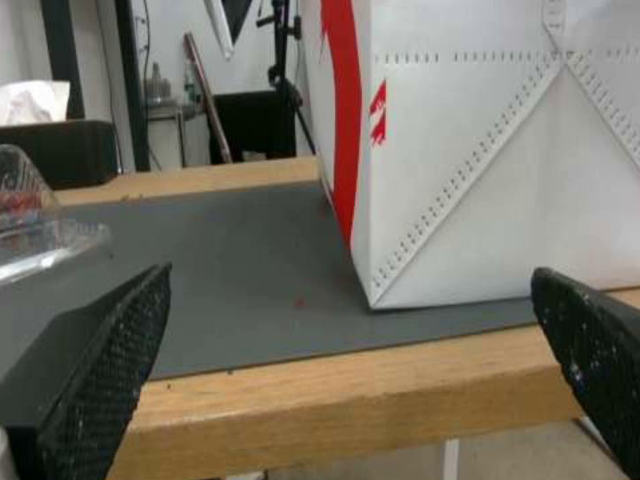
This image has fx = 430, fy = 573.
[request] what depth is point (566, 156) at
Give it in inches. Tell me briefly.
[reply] Point (566, 156) sits 8.7 inches from the camera.
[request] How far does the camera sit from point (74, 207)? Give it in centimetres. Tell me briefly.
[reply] Point (74, 207) is at a depth of 56.4 centimetres.
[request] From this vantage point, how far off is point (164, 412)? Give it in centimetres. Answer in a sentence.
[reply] From the viewpoint of this photo, point (164, 412) is 17.7 centimetres away.
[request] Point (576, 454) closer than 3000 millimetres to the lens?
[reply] yes
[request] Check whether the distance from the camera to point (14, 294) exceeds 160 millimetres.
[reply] yes
